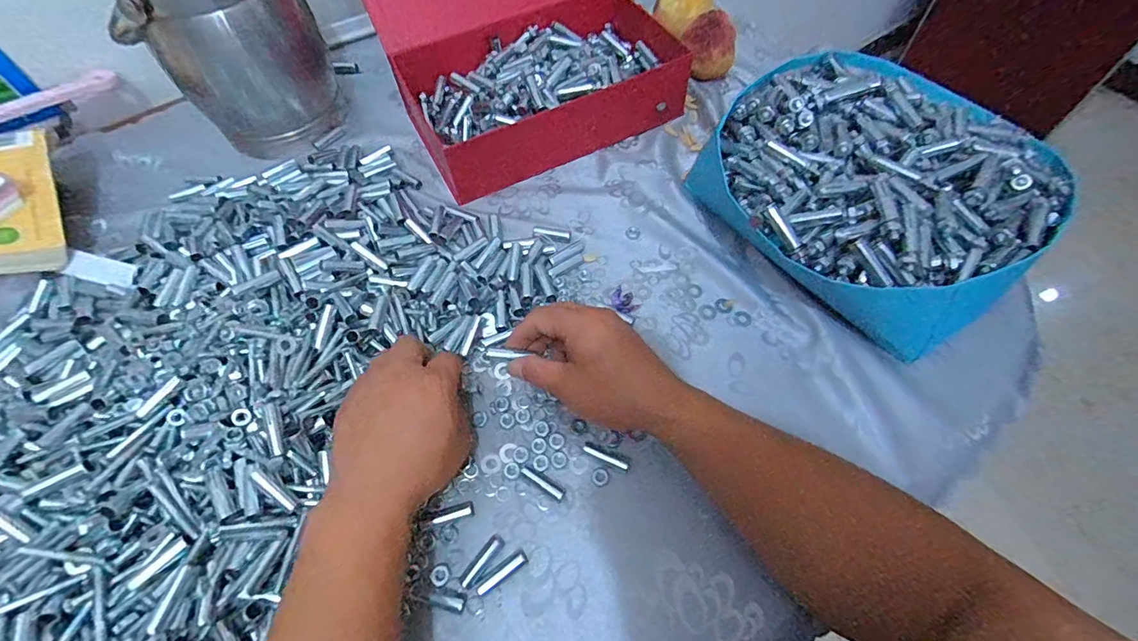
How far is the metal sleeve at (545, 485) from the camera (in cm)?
37.9
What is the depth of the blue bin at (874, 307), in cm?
45.6
